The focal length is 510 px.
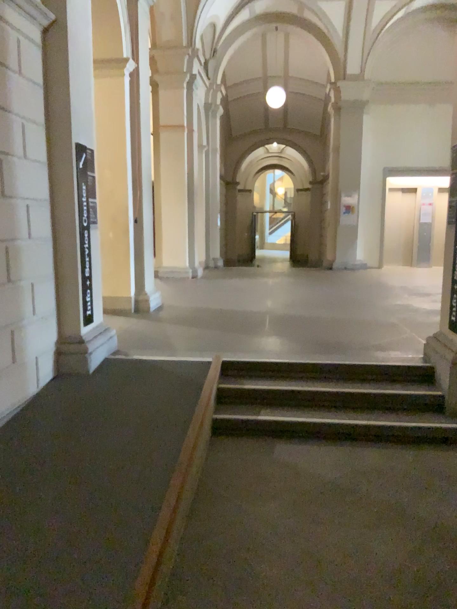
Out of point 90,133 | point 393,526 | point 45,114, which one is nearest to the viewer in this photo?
point 393,526

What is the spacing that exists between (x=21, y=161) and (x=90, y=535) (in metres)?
2.46

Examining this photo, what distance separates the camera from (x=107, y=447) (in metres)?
3.02

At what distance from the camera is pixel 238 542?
2557 millimetres

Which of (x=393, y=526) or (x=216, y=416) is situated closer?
(x=393, y=526)

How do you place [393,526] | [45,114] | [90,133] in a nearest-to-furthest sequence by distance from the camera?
[393,526], [45,114], [90,133]

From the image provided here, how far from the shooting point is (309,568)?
2.36 meters

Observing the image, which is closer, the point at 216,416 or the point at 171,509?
the point at 171,509

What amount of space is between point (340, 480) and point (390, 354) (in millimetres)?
1721

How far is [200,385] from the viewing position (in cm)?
389

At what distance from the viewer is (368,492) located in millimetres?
3031

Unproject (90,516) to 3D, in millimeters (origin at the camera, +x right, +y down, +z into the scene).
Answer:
(-646, 1029, 2398)

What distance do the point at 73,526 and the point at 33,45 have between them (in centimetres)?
324

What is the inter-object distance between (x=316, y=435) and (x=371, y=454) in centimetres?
43

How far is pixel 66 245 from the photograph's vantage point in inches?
165

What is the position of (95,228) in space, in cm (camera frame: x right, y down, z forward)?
(-116, -61, 447)

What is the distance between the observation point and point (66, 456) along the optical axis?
115 inches

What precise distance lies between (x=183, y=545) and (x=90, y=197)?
292cm

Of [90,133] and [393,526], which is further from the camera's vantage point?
[90,133]

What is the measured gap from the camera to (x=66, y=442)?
3070 mm

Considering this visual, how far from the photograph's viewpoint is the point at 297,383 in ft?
14.2

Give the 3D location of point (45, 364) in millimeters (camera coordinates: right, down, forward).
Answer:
(-1410, 512, 3938)

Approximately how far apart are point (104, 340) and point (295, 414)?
1.73 m
